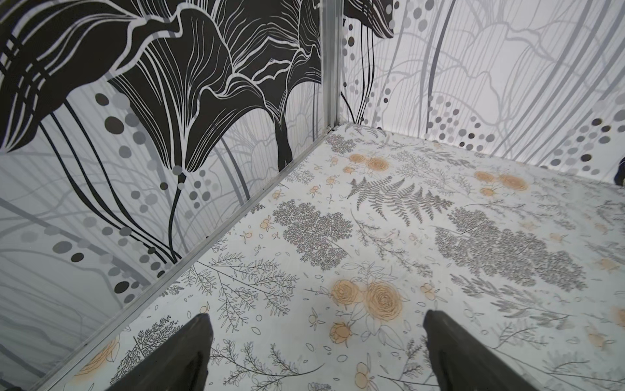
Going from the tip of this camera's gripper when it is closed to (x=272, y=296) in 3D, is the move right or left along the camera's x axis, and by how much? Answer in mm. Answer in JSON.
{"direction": "left", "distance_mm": 47}

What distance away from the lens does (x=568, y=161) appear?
1.294 feet

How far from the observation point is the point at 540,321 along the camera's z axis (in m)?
0.217

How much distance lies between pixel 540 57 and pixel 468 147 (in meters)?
0.167

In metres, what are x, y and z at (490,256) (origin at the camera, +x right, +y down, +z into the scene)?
(0.215, 0.071, 0.268)

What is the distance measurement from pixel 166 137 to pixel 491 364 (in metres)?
0.337

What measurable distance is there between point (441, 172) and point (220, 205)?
1.273 feet

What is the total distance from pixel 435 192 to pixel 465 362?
325 millimetres

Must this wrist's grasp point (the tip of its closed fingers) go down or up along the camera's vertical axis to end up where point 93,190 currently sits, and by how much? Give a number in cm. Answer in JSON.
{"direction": "up", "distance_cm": 5.5}

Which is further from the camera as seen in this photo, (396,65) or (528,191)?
(396,65)

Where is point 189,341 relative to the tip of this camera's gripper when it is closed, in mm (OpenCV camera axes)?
(-46, -1, -16)

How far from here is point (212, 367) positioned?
201 mm

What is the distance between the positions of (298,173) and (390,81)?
0.977ft

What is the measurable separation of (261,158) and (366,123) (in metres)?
0.304

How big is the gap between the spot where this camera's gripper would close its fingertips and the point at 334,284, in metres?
0.165

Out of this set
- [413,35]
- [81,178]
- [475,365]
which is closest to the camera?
[475,365]

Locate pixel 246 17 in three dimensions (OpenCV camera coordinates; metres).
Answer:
(-0.098, -0.238, 0.315)

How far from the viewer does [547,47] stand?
344mm

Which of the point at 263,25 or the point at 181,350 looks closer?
the point at 181,350

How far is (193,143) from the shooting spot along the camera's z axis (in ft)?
0.994

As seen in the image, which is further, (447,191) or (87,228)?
(447,191)

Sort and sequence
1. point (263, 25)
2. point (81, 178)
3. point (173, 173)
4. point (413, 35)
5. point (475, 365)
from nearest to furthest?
point (475, 365) < point (81, 178) < point (173, 173) < point (263, 25) < point (413, 35)

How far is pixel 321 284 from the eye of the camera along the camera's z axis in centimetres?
25.3

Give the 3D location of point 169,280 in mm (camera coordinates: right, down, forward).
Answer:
(-183, 100, 275)

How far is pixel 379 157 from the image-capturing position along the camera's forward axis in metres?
0.435

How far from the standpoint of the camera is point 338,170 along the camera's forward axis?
40.9cm

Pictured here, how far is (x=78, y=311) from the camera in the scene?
9.53 inches
